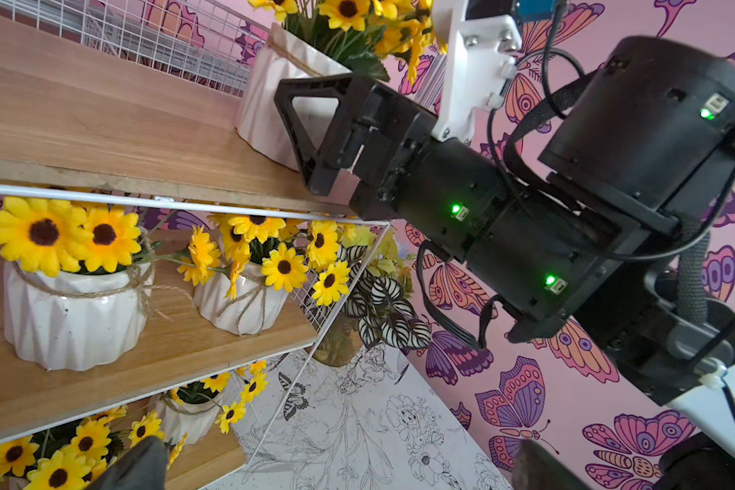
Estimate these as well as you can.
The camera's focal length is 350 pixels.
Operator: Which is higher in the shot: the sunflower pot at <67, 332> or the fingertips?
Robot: the sunflower pot at <67, 332>
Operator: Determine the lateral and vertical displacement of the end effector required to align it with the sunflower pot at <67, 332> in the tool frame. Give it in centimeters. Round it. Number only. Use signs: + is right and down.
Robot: [-17, 5]
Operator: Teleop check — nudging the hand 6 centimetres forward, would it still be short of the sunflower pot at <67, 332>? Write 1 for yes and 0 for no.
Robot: 1
